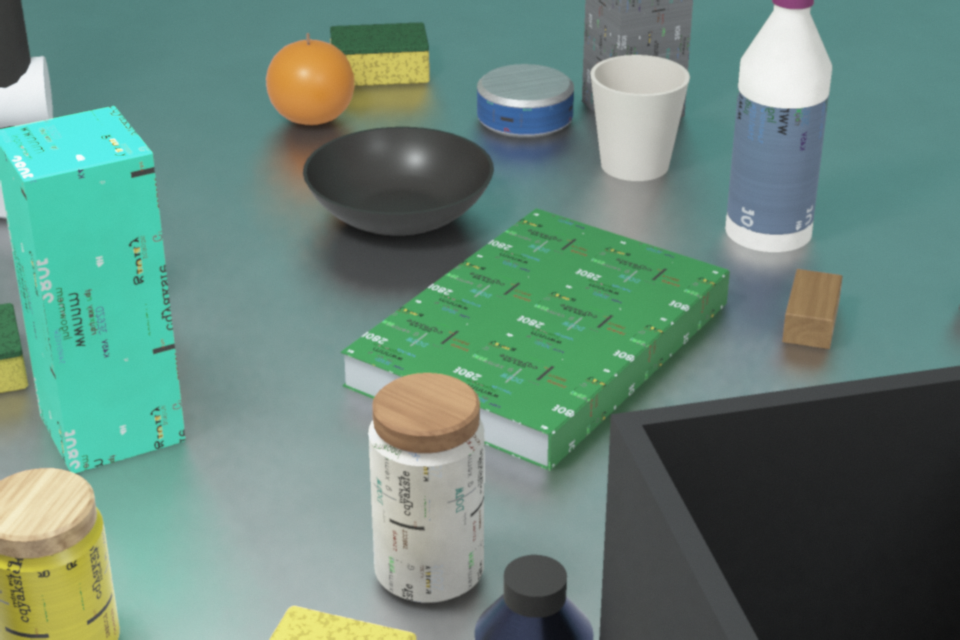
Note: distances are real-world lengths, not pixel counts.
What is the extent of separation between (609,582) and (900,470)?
14.4 cm

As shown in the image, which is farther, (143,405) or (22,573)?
(143,405)

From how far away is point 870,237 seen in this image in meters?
1.311

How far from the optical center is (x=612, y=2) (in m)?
1.420

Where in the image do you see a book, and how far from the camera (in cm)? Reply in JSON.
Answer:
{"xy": [545, 330], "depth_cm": 114.5}

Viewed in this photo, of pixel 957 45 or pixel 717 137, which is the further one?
pixel 957 45

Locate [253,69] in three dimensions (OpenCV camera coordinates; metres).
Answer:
(-0.212, -0.235, 1.579)

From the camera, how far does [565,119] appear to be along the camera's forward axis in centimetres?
146.3

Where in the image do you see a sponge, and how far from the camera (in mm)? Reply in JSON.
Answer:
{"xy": [384, 52], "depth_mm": 1531}

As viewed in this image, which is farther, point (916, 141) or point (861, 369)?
point (916, 141)

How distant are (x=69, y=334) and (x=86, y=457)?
0.091m

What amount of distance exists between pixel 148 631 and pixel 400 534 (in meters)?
0.151

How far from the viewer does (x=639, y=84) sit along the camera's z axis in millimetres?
1410

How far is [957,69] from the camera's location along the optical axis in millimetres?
1581

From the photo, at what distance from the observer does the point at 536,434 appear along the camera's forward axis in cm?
105.4

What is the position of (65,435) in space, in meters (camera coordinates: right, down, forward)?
(-0.256, 0.071, 1.038)

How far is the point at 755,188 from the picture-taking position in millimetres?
1268

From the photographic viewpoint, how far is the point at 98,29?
1.660 metres

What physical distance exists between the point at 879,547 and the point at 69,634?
1.369 ft
